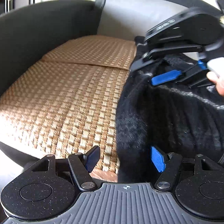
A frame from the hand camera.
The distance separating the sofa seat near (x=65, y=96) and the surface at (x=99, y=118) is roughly 79 mm.
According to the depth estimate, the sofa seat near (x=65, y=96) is 221 mm from the camera.
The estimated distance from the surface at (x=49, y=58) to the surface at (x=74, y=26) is 380 mm.
